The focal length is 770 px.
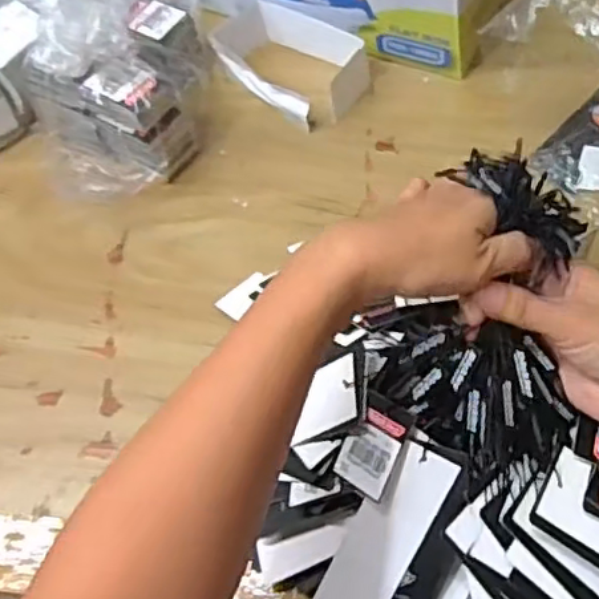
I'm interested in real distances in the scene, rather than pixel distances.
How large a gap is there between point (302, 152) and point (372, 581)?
332 millimetres

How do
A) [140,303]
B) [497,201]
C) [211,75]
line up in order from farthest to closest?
1. [211,75]
2. [140,303]
3. [497,201]

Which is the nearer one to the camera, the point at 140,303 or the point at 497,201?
the point at 497,201

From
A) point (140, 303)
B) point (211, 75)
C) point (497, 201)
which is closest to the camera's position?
point (497, 201)

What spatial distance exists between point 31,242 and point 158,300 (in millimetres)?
108

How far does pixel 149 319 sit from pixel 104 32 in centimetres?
19.2

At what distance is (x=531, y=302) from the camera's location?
1.160 feet

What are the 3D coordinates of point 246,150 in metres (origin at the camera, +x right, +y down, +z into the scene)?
(-0.037, -0.119, 0.629)

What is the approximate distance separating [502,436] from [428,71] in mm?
358

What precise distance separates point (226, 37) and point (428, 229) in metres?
0.376

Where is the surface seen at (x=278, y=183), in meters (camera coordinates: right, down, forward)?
(-0.012, -0.090, 0.613)

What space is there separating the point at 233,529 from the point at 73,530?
5.8cm

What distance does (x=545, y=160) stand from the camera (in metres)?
0.545

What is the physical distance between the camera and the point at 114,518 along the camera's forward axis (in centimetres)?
31.0

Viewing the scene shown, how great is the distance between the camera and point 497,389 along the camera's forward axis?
37.1 cm

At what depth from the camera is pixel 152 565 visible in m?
0.303

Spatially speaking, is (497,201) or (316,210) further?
(316,210)

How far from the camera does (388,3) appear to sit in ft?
1.902

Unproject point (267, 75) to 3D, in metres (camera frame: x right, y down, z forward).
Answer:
(-0.022, -0.185, 0.649)

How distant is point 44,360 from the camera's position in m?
0.569

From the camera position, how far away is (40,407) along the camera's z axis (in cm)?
55.2

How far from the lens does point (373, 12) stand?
1.977 feet
